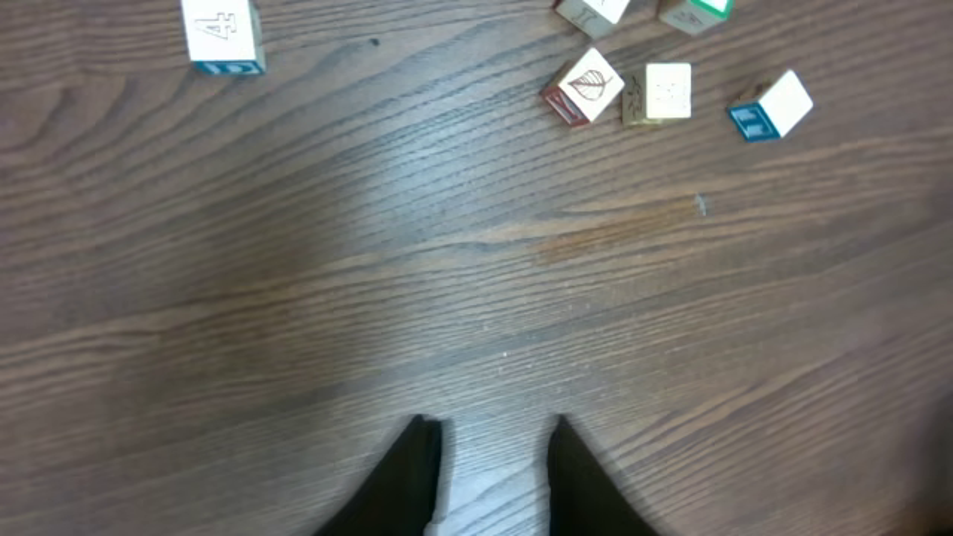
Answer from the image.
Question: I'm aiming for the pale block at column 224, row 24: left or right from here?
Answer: left

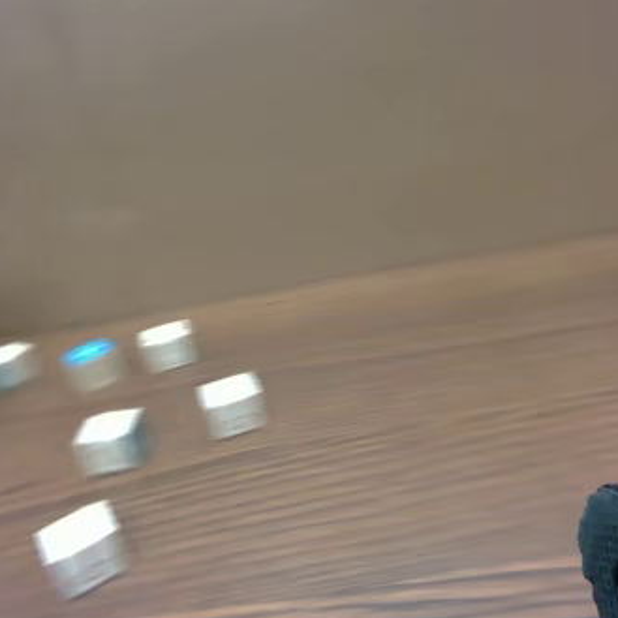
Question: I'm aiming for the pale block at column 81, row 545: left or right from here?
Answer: left

